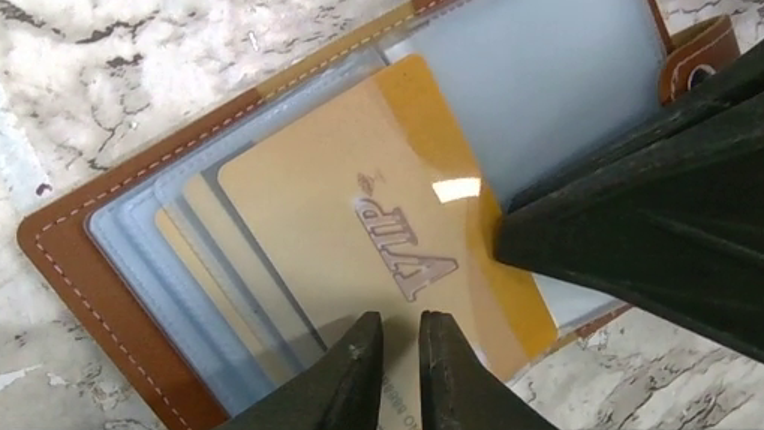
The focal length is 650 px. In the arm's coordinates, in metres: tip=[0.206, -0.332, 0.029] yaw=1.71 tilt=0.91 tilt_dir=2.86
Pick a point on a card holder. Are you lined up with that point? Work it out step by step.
Card holder: at (565, 90)
Where the gripper would land if it went straight down: (388, 320)
Error right in the image ≈ 0.041 m
Error up in the image ≈ 0.056 m
Image right, in the arm's axes = (cos(yaw), sin(yaw)) = (cos(1.71), sin(1.71)) = (-0.139, 0.990)
Image up, in the arm's axes = (-sin(yaw), cos(yaw)) = (-0.990, -0.139)
Move = error right × image right + error up × image up = 0.041 × (-0.139, 0.990) + 0.056 × (-0.990, -0.139) = (-0.061, 0.033) m
Target = tip + move = (0.206, -0.332) + (-0.061, 0.033) = (0.145, -0.299) m
Distance to move = √((-0.061)² + 0.033²) = 0.069 m
Lined up (within 0.02 m)? 0.069 ≥ 0.02, so no
